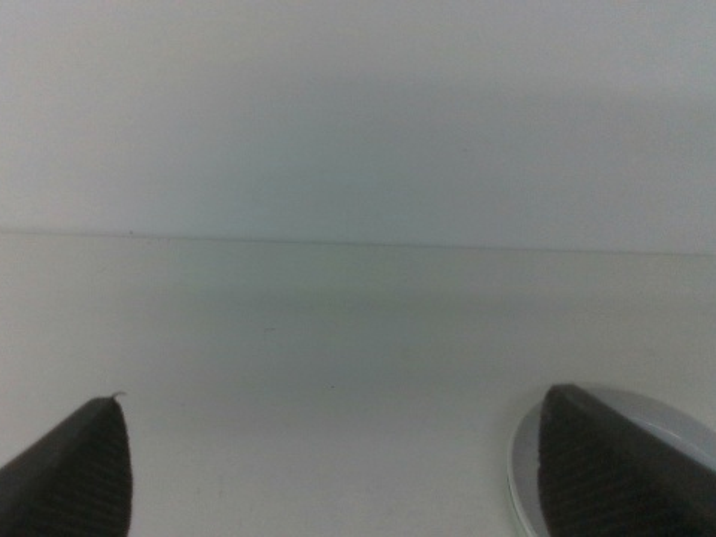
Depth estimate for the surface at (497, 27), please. It's about 55.7 centimetres away.
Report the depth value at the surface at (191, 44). Estimated at 51.2 centimetres.
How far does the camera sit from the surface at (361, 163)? It's about 60.7 centimetres away.
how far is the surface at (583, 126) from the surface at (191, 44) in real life Around 35.8 centimetres, point to point.
